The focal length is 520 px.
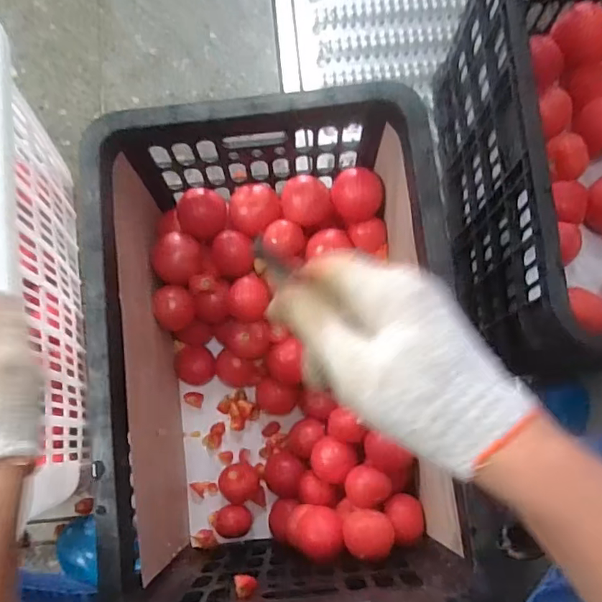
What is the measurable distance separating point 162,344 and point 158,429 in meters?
0.127

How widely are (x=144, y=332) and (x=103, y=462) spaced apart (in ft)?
0.617

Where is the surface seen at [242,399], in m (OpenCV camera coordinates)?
(-0.088, 0.148, 0.762)

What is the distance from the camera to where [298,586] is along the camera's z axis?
0.508m

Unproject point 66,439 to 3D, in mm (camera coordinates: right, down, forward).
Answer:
(-300, 178, 640)

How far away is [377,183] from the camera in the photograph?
69.4 centimetres

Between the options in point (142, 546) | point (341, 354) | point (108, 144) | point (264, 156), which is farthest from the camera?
point (264, 156)

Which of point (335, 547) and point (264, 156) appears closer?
point (335, 547)

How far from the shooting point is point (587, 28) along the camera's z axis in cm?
83.0

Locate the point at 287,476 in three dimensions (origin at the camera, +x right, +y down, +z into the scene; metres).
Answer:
(-0.019, 0.246, 0.703)

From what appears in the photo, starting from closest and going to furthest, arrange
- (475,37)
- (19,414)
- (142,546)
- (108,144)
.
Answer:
(19,414) < (142,546) < (108,144) < (475,37)

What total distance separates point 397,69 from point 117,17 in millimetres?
518

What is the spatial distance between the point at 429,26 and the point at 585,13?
0.275m

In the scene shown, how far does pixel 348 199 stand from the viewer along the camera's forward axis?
0.692m

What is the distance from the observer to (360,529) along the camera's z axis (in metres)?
0.569

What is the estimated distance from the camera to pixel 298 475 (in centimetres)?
69.1

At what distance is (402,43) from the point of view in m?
1.000

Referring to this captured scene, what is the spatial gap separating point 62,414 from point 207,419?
209 millimetres

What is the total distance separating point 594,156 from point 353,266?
79.2cm

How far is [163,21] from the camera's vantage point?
99.2 centimetres

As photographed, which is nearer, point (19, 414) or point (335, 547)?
point (19, 414)

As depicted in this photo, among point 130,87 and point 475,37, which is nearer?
point 475,37

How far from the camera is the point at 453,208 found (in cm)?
88.8
